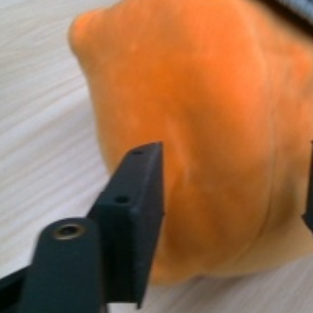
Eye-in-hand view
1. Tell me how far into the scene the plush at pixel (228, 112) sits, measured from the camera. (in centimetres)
11.0 centimetres.
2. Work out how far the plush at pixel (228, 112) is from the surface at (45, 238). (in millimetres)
66 millimetres.
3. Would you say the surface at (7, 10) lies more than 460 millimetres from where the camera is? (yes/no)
No.
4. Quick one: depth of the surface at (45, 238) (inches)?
2.7 inches.
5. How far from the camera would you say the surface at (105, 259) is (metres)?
0.076 metres.
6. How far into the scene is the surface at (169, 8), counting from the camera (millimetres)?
121 millimetres.
